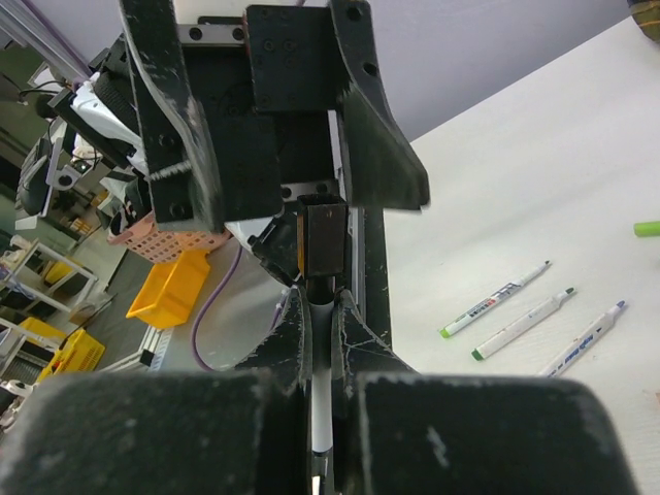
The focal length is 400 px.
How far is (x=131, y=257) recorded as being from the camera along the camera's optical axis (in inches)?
169.02

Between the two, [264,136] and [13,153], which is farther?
[13,153]

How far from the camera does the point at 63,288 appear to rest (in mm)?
4247

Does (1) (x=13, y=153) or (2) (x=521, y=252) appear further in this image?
(1) (x=13, y=153)

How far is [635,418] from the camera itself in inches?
11.53

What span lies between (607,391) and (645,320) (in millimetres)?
68

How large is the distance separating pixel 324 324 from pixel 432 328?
1.215 feet

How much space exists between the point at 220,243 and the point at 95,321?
3516 millimetres

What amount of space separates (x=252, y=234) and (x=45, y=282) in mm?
4722

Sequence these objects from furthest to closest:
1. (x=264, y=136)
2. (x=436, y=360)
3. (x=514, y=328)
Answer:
1. (x=436, y=360)
2. (x=514, y=328)
3. (x=264, y=136)

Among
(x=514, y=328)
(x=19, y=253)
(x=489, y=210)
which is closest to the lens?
(x=514, y=328)

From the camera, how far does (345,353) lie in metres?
0.09

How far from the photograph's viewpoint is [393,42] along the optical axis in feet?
2.09

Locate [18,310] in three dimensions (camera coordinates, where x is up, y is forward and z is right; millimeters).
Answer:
(-630, 4035, -3159)

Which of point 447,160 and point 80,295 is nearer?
point 447,160

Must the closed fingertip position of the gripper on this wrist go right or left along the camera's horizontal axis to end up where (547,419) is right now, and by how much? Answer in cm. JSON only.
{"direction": "right", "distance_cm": 2.0}

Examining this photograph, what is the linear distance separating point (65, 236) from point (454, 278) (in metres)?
5.21

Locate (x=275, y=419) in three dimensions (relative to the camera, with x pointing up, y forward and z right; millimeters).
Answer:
(-16, 39, -5)

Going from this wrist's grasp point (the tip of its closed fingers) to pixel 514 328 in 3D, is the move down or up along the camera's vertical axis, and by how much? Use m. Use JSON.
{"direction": "down", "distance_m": 0.060}

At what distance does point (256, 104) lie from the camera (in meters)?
0.19

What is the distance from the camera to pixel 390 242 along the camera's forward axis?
0.59 m

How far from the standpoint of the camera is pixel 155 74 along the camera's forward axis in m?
0.15

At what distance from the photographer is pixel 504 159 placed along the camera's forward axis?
541 mm

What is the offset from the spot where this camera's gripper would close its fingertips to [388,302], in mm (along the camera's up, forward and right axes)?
(-54, 377, 78)

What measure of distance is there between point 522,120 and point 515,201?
0.512 feet

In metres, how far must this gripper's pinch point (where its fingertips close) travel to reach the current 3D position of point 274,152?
0.08

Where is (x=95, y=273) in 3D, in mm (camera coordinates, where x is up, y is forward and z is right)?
(-268, 4270, -2506)
